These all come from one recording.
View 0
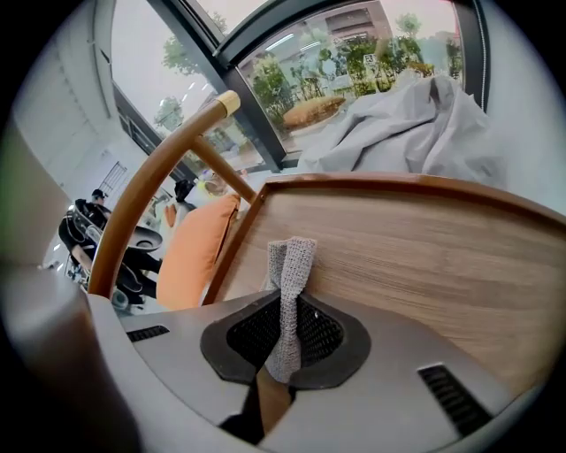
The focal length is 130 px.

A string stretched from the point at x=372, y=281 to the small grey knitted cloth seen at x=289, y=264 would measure 6.3 cm.
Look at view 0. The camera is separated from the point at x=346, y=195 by 12.7 cm.
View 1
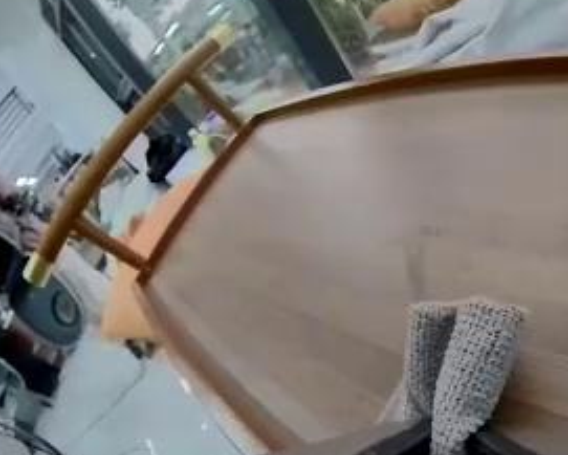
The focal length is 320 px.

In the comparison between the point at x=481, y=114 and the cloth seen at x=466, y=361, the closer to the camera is the cloth seen at x=466, y=361.
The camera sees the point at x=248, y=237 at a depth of 29.4 cm.
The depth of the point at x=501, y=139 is 15.2 cm.
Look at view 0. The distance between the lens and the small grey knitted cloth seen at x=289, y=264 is 9.9 cm.
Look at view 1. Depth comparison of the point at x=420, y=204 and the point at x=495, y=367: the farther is the point at x=420, y=204.
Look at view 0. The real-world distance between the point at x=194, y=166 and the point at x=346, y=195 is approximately 225.1 cm.
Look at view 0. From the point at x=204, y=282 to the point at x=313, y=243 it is 39.7 cm.
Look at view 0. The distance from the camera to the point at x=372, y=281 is 8.3 cm.
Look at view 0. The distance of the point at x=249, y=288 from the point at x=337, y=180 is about 14.3 cm.
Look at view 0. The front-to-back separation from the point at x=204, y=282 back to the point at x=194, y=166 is 128.3 cm.
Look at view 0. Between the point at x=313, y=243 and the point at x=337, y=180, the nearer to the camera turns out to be the point at x=313, y=243.
